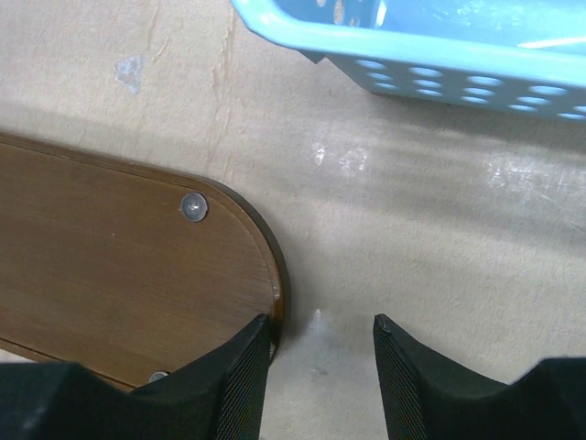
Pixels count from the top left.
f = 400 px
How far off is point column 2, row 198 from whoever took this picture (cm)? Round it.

20 cm

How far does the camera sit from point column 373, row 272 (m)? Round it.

0.16 m

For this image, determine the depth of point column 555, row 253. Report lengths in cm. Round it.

14 cm

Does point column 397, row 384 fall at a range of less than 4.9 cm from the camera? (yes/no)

No

